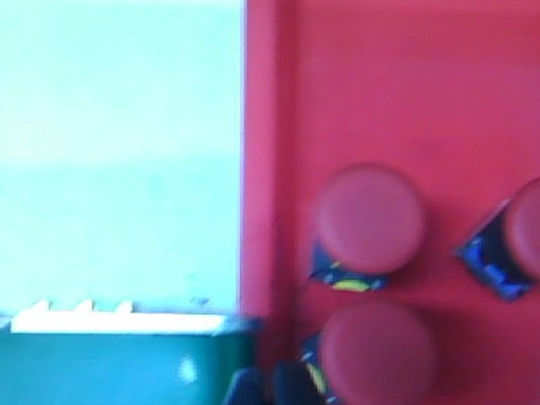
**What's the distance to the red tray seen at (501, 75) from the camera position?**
Approx. 0.323 meters

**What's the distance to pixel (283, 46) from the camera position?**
Approx. 0.303 meters

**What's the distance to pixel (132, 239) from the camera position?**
Approx. 0.308 meters

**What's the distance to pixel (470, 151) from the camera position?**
Approx. 0.316 meters

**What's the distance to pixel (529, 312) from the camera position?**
Approx. 0.303 meters

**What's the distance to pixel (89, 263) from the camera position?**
Approx. 0.306 meters

